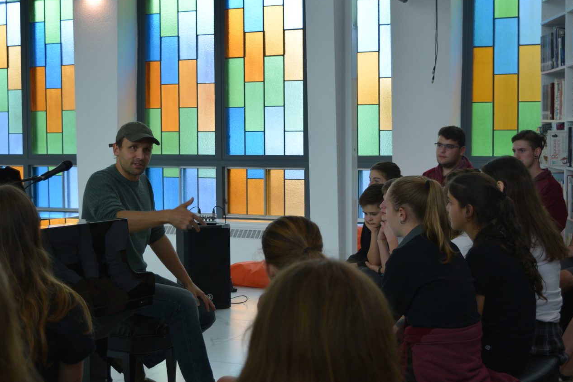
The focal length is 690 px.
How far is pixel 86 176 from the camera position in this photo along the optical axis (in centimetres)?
724

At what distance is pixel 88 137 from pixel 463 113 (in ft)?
12.6

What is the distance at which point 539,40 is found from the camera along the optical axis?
20.9ft

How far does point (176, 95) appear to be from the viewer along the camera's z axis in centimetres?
744

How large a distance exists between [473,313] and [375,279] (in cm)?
143

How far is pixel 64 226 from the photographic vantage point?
2680 mm

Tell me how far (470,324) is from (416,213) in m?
0.43

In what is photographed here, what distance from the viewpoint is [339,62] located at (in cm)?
517

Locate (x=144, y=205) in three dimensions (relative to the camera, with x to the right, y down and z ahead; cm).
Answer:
(-76, 8, 368)

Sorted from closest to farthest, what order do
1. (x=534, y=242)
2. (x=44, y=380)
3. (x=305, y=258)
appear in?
(x=44, y=380)
(x=305, y=258)
(x=534, y=242)

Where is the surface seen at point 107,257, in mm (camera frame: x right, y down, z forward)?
(-745, 278, 2859)

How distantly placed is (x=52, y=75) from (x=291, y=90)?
2814 mm

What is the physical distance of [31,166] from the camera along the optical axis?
26.2 ft

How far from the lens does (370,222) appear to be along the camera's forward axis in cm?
384

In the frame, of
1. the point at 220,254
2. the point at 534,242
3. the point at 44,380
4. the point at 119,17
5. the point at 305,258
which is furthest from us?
the point at 119,17

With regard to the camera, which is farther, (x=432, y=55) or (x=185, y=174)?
(x=185, y=174)

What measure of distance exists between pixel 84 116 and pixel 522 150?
4.55 m

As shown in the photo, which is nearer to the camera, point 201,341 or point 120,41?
point 201,341

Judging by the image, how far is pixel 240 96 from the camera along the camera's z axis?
23.8 feet

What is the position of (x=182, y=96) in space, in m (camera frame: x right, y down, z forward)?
(-1.12, -1.03, 7.42)

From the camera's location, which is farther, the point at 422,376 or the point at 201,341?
the point at 201,341

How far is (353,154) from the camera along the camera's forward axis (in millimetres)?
5399

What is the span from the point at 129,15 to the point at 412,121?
3.27 meters
